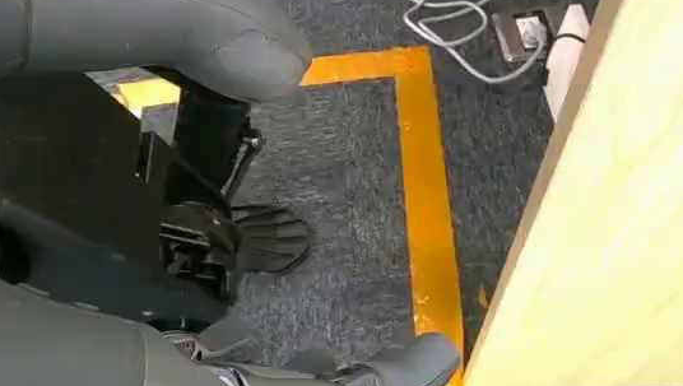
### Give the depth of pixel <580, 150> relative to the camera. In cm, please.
25.2 cm

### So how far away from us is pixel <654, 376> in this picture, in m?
0.626 m

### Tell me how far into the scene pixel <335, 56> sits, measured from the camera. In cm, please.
100.3 cm

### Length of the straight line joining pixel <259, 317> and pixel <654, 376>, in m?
0.487 m

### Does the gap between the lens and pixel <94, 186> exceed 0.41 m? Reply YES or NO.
NO

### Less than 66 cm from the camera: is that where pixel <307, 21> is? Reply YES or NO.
NO

